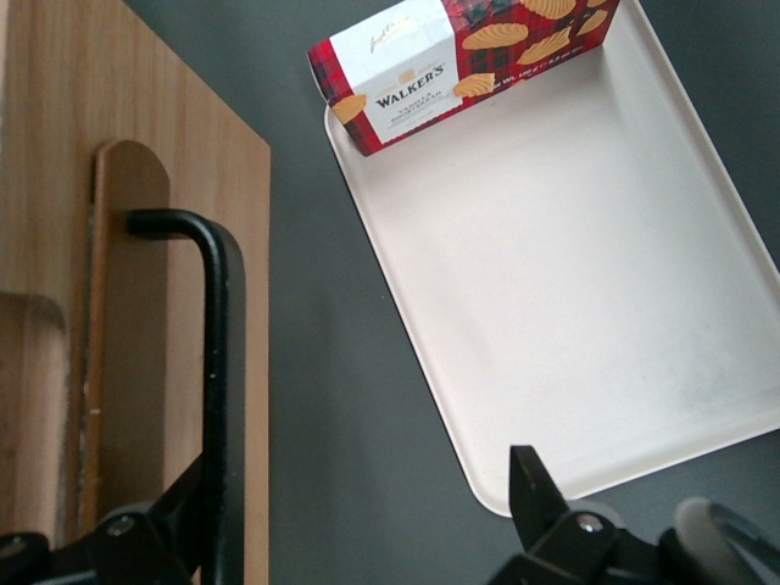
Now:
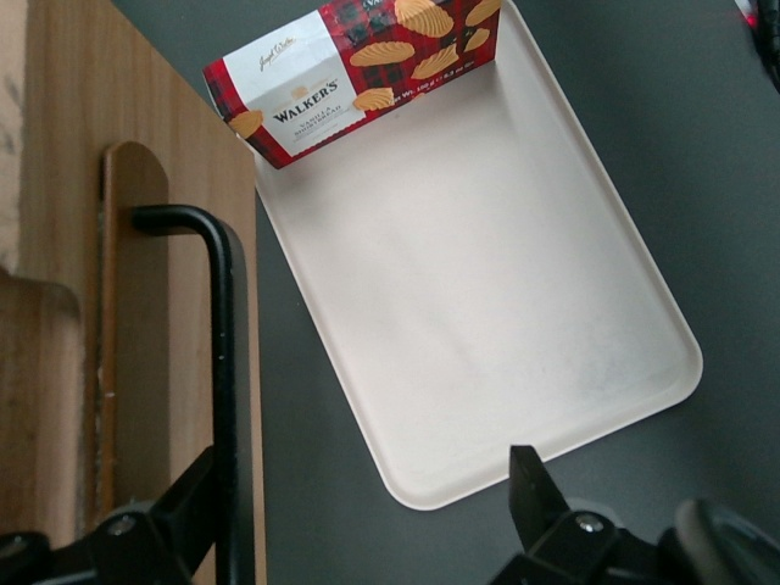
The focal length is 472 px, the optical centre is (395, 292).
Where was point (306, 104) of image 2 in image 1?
[410, 88]
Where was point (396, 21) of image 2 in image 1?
[519, 1]
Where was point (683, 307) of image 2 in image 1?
out of view
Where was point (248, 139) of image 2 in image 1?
[345, 124]
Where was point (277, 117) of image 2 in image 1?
[379, 102]
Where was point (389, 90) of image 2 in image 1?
[491, 76]
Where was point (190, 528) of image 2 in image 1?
on the gripper
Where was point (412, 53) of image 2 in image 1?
[525, 36]
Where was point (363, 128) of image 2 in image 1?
[458, 116]
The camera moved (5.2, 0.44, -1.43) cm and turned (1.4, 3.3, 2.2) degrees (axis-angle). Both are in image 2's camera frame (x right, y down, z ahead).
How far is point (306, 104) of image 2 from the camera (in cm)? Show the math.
Same point in image 1: (410, 88)
Lens distortion: small
Corrected for the turn = (410, 88) rotated by (-1.4, -3.3, -2.2) degrees = (375, 102)
Parallax in x = 375 - 306 = 69 px
Pixels from centre = 375 - 395 = -20 px
Depth = (focal length * move right - pixels from centre * move ahead) / parallax = (472 * 5.2 - (-20) * (-1.43)) / 69 = (2454.4 - 28.6) / 69 = 2425.8 / 69 = 35.2 cm
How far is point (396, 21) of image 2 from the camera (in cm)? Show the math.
Same point in image 1: (519, 1)
Lens distortion: small
Corrected for the turn = (519, 1) rotated by (-1.4, -3.3, -2.2) degrees = (478, 16)
Parallax in x = 478 - 396 = 82 px
Pixels from centre = 478 - 395 = 83 px
Depth = (focal length * move right - pixels from centre * move ahead) / parallax = (472 * 5.2 - 83 * (-1.43)) / 82 = (2454.4 - (-118.69)) / 82 = 2573.09 / 82 = 31.4 cm
